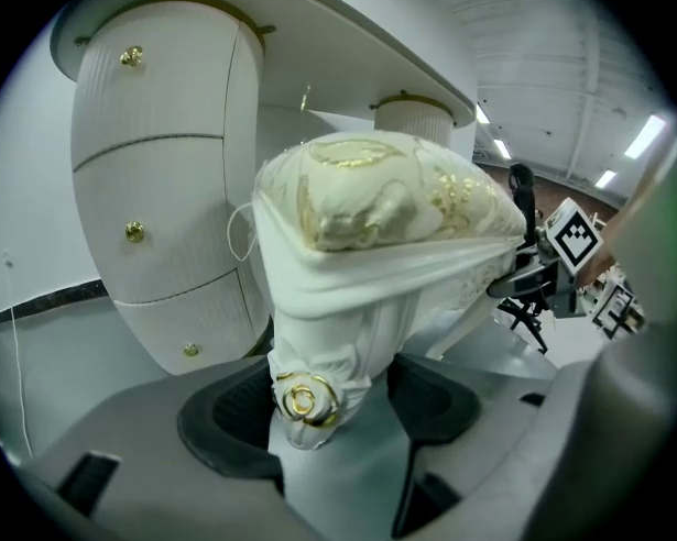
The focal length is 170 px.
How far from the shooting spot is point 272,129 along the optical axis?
53.6 centimetres

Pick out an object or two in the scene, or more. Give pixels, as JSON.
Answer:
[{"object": "white table", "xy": [346, 37]}]

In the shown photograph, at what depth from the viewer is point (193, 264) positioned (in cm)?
20.9

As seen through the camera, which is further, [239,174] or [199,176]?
[239,174]

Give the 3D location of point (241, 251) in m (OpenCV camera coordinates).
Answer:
(-0.191, -0.039, 0.300)

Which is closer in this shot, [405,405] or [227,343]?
[405,405]

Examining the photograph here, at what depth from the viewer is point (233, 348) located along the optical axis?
1.042ft

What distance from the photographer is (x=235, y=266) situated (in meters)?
0.289

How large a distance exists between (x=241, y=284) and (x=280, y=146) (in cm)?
61.6

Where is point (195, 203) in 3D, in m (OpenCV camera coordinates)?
(-0.205, -0.097, 0.185)

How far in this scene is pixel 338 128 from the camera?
0.655 m

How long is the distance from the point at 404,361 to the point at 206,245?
297 millimetres

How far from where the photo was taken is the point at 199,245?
21.1cm

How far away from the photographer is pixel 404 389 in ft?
0.228

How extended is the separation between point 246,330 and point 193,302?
5.89 inches

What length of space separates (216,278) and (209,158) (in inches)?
7.69

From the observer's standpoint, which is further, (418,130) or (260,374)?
(418,130)

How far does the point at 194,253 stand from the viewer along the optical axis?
20.7cm
